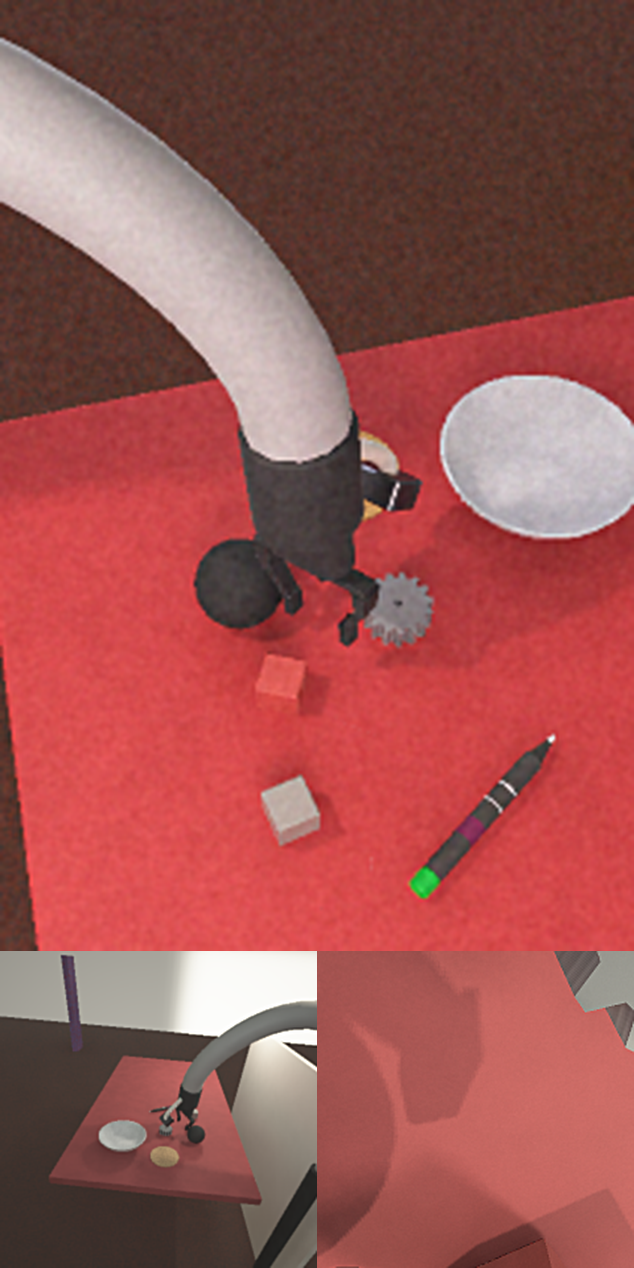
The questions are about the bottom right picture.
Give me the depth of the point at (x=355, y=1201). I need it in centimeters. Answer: 12.2 centimeters.
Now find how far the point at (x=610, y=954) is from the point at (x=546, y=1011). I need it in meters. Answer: 0.028 meters.
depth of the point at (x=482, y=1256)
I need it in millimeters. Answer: 138 millimeters.
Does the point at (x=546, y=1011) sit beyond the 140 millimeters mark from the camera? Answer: Nope.
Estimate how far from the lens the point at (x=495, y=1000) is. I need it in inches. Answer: 3.9 inches.
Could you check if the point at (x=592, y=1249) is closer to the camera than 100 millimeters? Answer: Nope.
